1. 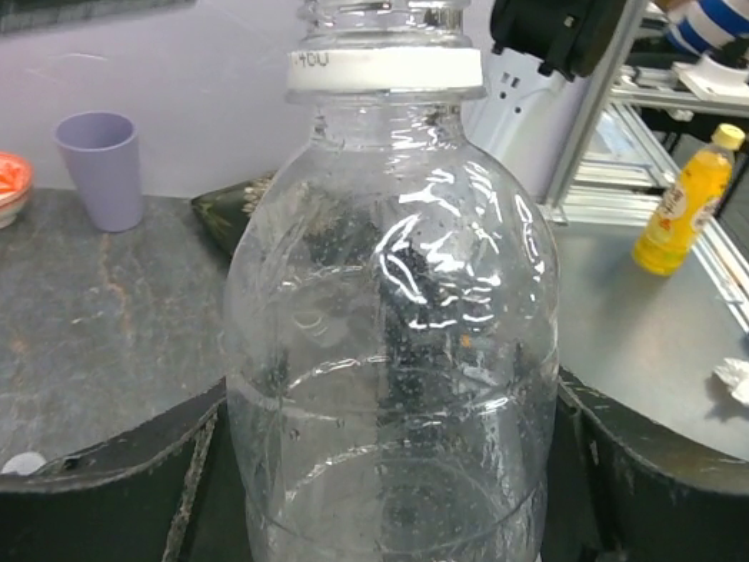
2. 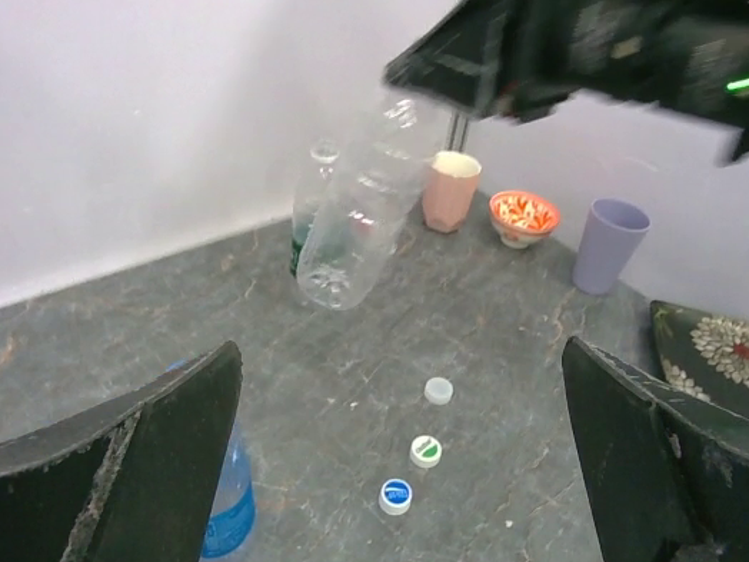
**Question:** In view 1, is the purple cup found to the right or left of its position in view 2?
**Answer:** Left.

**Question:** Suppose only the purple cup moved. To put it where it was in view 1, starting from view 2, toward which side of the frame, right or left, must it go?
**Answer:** Left.

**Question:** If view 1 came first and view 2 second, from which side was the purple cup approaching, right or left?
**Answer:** Left.

